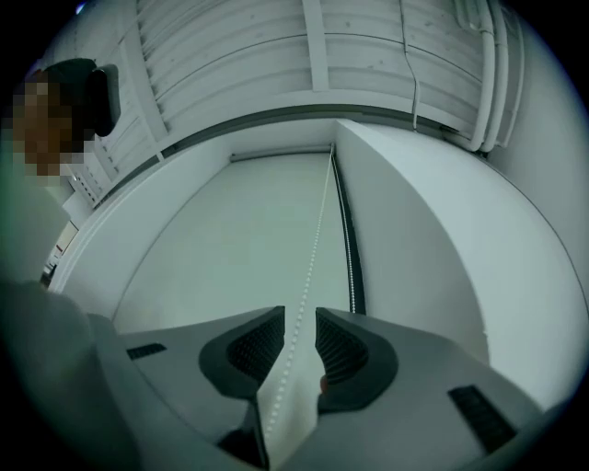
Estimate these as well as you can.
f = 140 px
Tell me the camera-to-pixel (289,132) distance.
80.0 cm
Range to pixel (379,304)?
21.0 cm
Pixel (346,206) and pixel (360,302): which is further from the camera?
pixel (346,206)
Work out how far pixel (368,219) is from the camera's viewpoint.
29.6 cm
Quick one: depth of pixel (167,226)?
48.8 cm
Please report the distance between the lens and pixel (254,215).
45.9 cm
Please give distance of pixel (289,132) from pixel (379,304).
102.1 cm
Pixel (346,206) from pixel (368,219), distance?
17.3 cm
